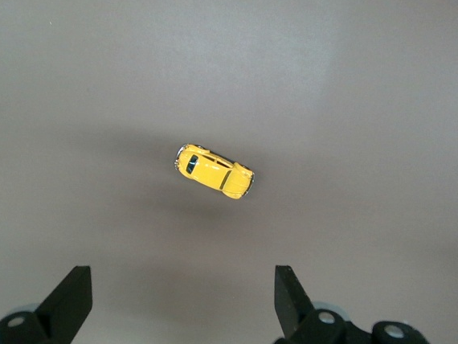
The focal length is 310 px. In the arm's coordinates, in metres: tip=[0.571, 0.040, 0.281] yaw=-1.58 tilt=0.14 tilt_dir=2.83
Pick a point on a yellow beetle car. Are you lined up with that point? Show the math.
Yellow beetle car: pixel (203, 166)
Spot straight below the gripper: (203, 160)
Offset right in the image ≈ 0.000 m
Offset up in the image ≈ -0.008 m
Image right, in the arm's axes = (cos(yaw), sin(yaw)) = (cos(-1.58), sin(-1.58)) = (-0.009, -1.000)
Image up, in the arm's axes = (-sin(yaw), cos(yaw)) = (1.000, -0.009)
Move = offset right * image right + offset up * image up = 0.000 * (-0.009, -1.000) + (-0.008) * (1.000, -0.009) = (-0.008, 0.000) m
Target = tip + move = (0.571, 0.040) + (-0.008, 0.000) = (0.563, 0.040) m
Length of the move = sqrt((-0.008)^2 + 0.000^2) = 0.008 m
Lined up (within 0.02 m)? 0.008 < 0.02, so yes
